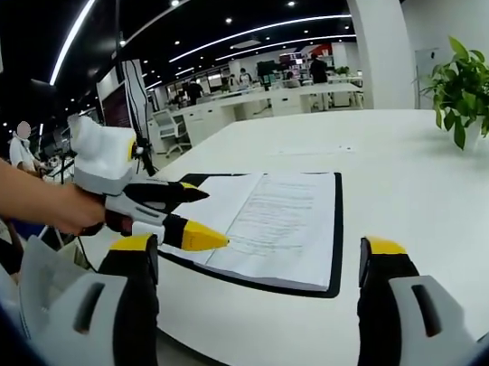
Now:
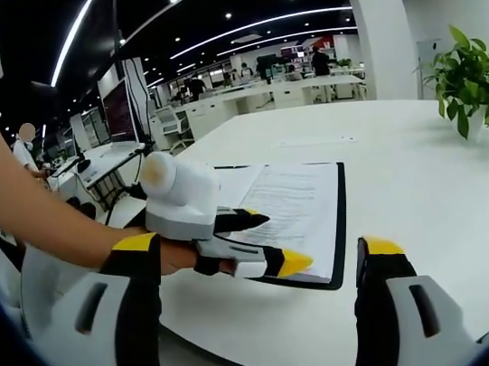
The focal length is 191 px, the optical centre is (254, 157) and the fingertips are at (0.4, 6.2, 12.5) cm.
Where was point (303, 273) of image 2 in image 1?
[301, 282]
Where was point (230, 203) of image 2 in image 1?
[229, 212]
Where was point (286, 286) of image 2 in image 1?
[283, 293]
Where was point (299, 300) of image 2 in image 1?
[297, 307]
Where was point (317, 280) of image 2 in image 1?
[314, 288]
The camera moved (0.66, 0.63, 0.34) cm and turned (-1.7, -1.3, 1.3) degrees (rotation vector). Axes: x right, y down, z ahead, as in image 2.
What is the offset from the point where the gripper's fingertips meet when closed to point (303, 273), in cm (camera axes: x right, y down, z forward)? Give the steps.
Match in image 1: (301, 282)
Lens distortion: too large to triangulate
Depth: about 19.8 cm
Right of the camera: about 6.0 cm
Down from the camera: about 14.3 cm
From the fingertips = (right, down, depth) - fingertips = (6.0, 14.3, 19.8) - (0.4, 6.2, 12.5) = (5.6, 8.1, 7.3) cm
Between the fingers? no
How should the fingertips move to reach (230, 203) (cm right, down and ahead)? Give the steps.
Match in image 1: (229, 212)
Lens distortion: small
Without the rotation = (229, 212) rotated by (1.7, 1.3, -1.3) degrees = (235, 206)
Disparity in x = 235 - 230 = 5 px, too small to triangulate
Depth: about 38.2 cm
Right of the camera: about -4.9 cm
Down from the camera: about 9.5 cm
From the fingertips = (right, down, depth) - fingertips = (-4.9, 9.5, 38.2) - (0.4, 6.2, 12.5) = (-5.3, 3.3, 25.7) cm
Between the fingers? no
